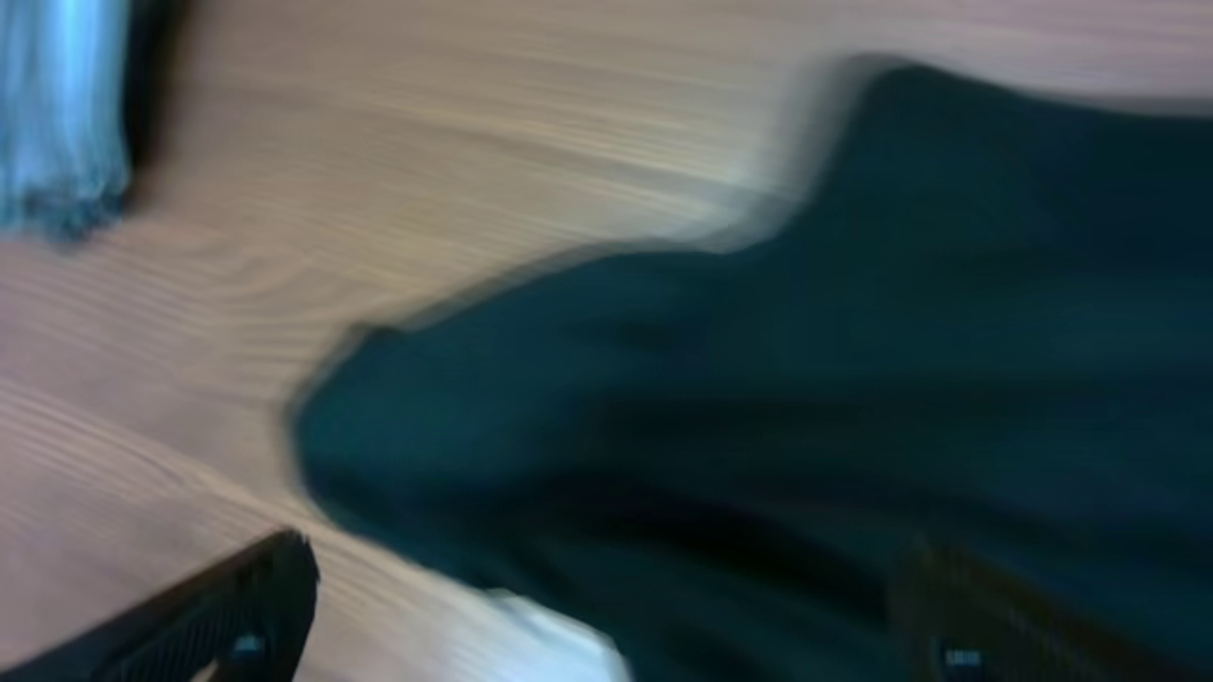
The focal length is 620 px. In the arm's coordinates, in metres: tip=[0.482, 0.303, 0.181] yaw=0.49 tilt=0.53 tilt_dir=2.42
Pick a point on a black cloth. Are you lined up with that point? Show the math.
Black cloth: at (664, 444)
Spot straight below the gripper: (686, 444)
Offset right in the image ≈ -0.010 m
Offset up in the image ≈ 0.000 m
Image right, in the arm's axes = (cos(yaw), sin(yaw)) = (cos(0.49), sin(0.49)) = (0.882, 0.471)
Image up, in the arm's axes = (-sin(yaw), cos(yaw)) = (-0.471, 0.882)
Move = offset right × image right + offset up × image up = -0.010 × (0.882, 0.471) + 0.000 × (-0.471, 0.882) = (-0.009, -0.005) m
Target = tip + move = (0.482, 0.303) + (-0.009, -0.005) = (0.473, 0.298) m
Distance to move = √((-0.009)² + (-0.005)²) = 0.010 m
Lined up (within 0.02 m)? 0.010 < 0.02, so yes
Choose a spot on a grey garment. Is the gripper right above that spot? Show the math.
Grey garment: at (65, 163)
Spot straight below the gripper: (686, 444)
Offset right in the image ≈ -0.300 m
Offset up in the image ≈ 0.133 m
Image right, in the arm's axes = (cos(yaw), sin(yaw)) = (cos(0.49), sin(0.49)) = (0.882, 0.471)
Image up, in the arm's axes = (-sin(yaw), cos(yaw)) = (-0.471, 0.882)
Move = offset right × image right + offset up × image up = -0.300 × (0.882, 0.471) + 0.133 × (-0.471, 0.882) = (-0.327, -0.024) m
Target = tip + move = (0.482, 0.303) + (-0.327, -0.024) = (0.155, 0.279) m
Distance to move = √((-0.327)² + (-0.024)²) = 0.328 m
Lined up (within 0.02 m)? 0.328 ≥ 0.02, so no
